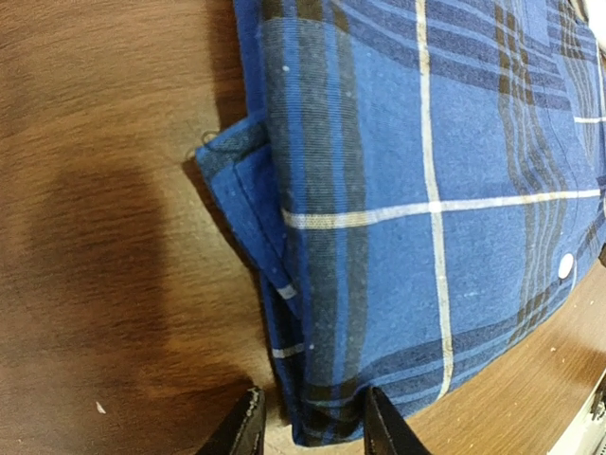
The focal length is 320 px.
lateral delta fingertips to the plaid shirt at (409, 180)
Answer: Right by 28 mm
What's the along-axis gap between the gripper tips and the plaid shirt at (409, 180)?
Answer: 27 mm
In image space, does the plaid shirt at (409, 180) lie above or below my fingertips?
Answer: Above
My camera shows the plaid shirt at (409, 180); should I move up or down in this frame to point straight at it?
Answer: Up
